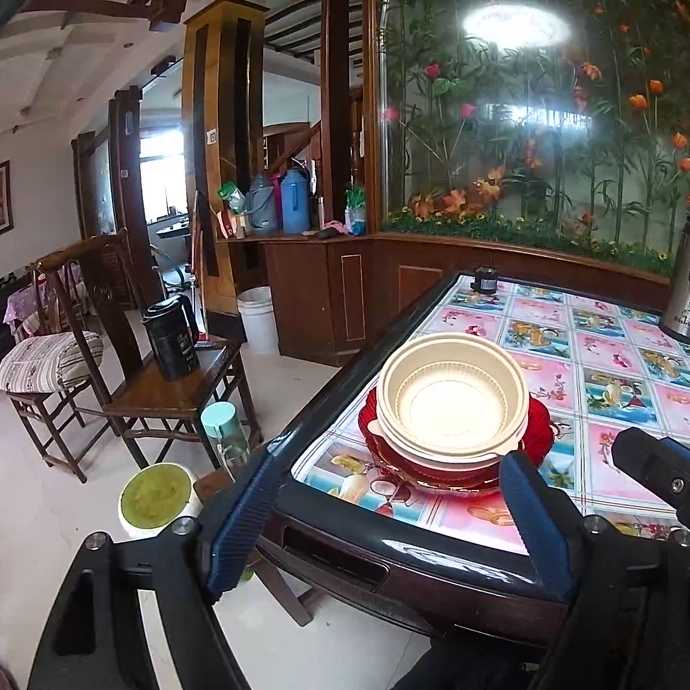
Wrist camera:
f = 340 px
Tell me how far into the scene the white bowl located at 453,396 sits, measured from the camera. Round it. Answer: 0.35 m.
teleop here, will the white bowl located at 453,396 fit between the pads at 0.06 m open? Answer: No.
